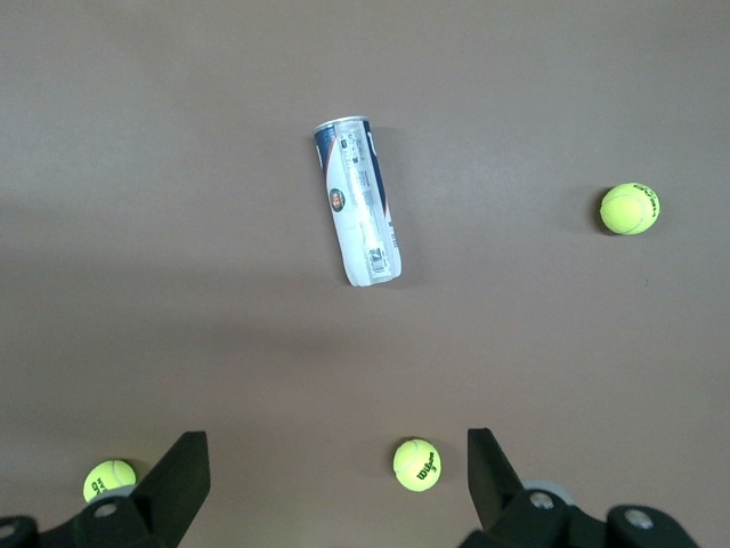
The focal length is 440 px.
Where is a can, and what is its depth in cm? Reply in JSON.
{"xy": [346, 147], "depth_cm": 53.9}
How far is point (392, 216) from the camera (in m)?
0.618
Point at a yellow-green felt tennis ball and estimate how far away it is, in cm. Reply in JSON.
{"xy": [630, 206], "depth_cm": 54.4}
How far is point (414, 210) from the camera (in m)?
0.615
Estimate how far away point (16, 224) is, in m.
0.645
